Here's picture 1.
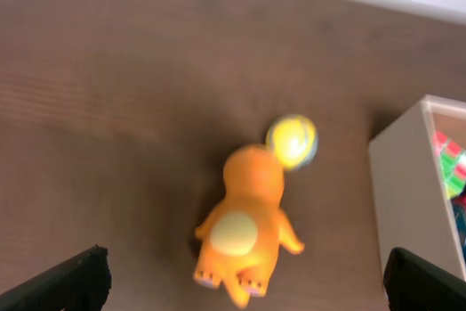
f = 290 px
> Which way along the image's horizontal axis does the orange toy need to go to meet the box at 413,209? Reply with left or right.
Right
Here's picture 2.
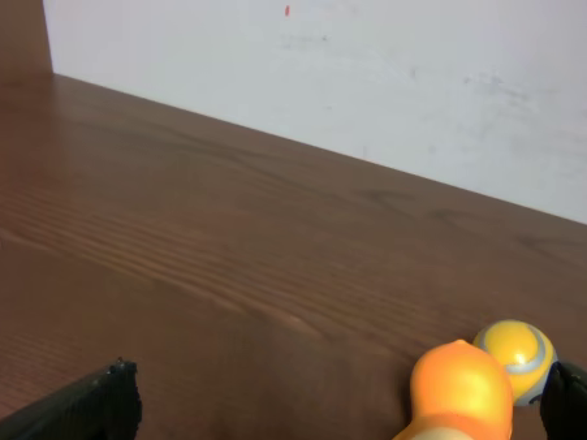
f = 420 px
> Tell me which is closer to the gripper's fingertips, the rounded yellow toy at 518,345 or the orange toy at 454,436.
The orange toy
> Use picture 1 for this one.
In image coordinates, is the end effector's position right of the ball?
No
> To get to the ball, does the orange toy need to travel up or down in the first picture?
Up
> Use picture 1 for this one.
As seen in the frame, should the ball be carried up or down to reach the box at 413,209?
Down
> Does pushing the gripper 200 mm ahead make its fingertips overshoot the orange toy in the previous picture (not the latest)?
Yes
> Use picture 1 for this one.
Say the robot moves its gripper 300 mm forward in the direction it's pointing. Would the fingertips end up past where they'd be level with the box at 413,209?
Yes
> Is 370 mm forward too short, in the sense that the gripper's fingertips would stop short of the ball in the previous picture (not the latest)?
No
